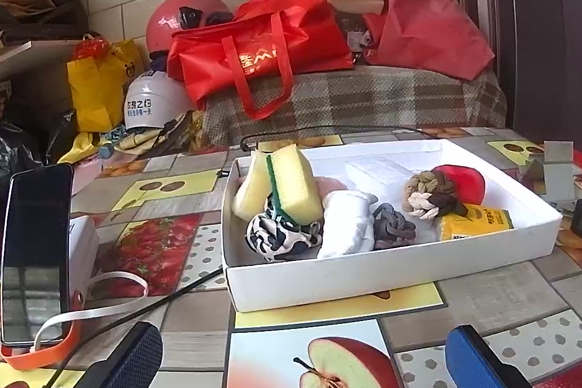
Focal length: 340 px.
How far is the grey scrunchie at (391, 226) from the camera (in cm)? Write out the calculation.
Physical size ≈ 3.4 cm
Edges: (373, 226), (415, 224)
Apparent size = √((415 − 373)² + (226 − 224)²) = 42 px
Distance from the camera = focal length × physical size ÷ apparent size = 340 × 3.4 ÷ 42 = 27.5 cm
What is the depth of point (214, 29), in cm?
65.1
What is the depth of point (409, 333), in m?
0.22
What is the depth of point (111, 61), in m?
0.73
